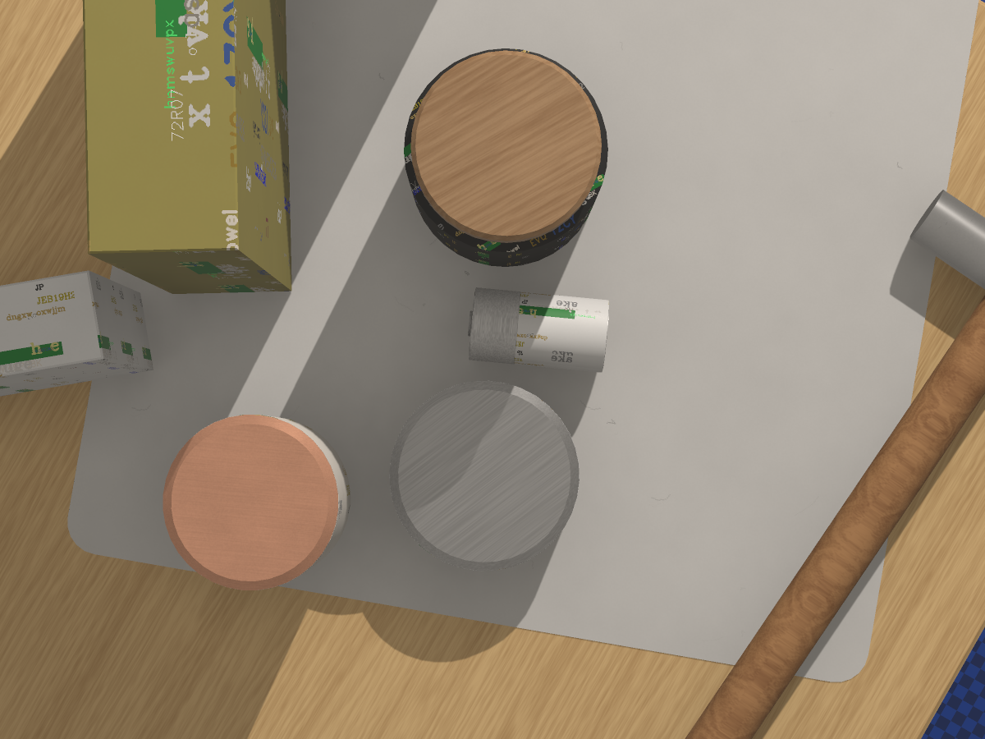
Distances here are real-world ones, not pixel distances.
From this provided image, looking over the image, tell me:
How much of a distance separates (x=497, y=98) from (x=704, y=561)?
252mm

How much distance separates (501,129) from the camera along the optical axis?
1.182 metres

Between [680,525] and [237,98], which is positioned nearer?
[237,98]

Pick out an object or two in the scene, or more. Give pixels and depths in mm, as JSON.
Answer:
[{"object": "jar", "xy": [506, 156], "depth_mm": 1182}, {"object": "battery", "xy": [538, 329], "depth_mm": 1271}]

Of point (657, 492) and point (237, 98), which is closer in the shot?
point (237, 98)

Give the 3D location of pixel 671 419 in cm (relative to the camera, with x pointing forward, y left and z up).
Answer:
(130.3, -8.2, -2.3)

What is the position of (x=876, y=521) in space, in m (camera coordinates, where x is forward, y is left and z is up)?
(1.277, -0.172, -0.068)

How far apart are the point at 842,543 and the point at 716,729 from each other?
0.101 metres

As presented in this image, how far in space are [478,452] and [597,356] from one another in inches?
2.69

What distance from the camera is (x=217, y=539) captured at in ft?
3.910

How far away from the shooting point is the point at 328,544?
1210 millimetres

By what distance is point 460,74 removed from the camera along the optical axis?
1.183m

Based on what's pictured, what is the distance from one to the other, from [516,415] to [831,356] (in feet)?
0.496

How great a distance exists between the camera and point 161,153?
3.381 feet

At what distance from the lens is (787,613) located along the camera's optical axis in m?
1.277

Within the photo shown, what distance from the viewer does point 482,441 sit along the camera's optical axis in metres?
1.268

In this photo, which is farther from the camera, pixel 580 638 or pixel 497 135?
pixel 580 638

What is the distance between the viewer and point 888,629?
51.22 inches
